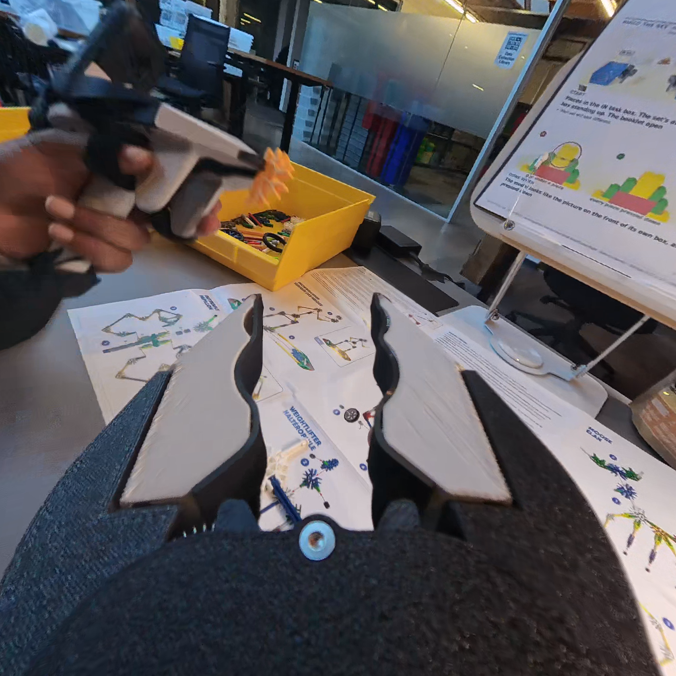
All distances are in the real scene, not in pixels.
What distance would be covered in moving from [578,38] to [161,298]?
5698 millimetres

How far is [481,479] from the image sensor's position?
0.220 ft

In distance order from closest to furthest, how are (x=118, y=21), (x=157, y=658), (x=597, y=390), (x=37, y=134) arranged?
1. (x=157, y=658)
2. (x=37, y=134)
3. (x=118, y=21)
4. (x=597, y=390)

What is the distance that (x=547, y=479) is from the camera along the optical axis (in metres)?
0.068

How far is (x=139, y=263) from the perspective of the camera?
0.394m

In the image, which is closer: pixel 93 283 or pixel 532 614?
pixel 532 614

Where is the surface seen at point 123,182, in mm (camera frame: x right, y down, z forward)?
(-132, -96, 190)

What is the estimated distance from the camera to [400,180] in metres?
4.728

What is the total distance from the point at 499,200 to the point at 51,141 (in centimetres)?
45.0

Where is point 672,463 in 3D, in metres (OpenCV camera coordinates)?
(0.374, 0.140, 0.389)

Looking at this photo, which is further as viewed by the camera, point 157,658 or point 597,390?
point 597,390

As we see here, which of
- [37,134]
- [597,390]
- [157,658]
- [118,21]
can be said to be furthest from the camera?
[597,390]

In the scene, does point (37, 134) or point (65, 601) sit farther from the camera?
point (37, 134)

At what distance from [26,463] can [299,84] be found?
3.638 metres

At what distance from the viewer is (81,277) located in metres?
0.212

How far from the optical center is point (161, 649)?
4.1 cm

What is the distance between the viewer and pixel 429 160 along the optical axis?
15.674 ft

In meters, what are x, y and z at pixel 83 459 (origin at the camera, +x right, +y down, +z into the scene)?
(-0.053, 0.025, 0.066)

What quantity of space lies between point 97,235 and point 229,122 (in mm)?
4209

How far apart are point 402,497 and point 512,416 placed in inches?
1.30

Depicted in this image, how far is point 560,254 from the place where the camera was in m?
0.376

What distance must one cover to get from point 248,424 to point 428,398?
0.045m

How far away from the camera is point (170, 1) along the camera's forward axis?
4014 millimetres
